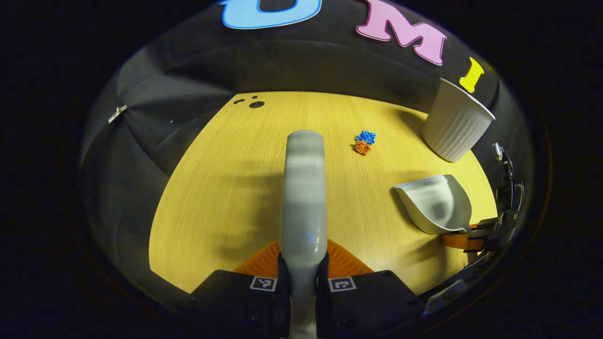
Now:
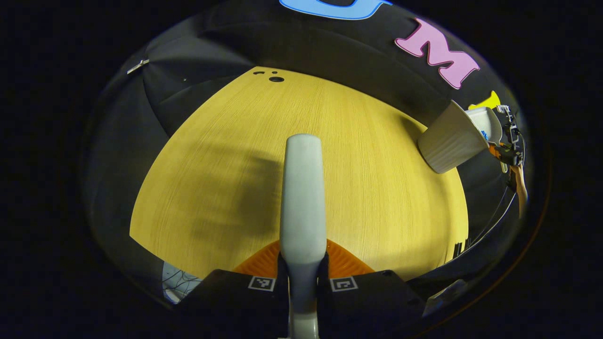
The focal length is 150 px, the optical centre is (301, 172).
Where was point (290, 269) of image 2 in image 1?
on the gripper
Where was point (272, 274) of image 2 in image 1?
on the gripper
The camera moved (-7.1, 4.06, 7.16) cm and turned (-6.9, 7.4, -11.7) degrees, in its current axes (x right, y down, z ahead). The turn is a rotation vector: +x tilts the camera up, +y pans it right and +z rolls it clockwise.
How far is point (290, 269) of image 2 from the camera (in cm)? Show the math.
In image 1: it moves with the camera, so can't triangulate
Depth by eye ≈ 9.2 cm
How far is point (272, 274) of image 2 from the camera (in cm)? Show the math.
In image 1: it moves with the camera, so can't triangulate
Depth by eye ≈ 8.0 cm
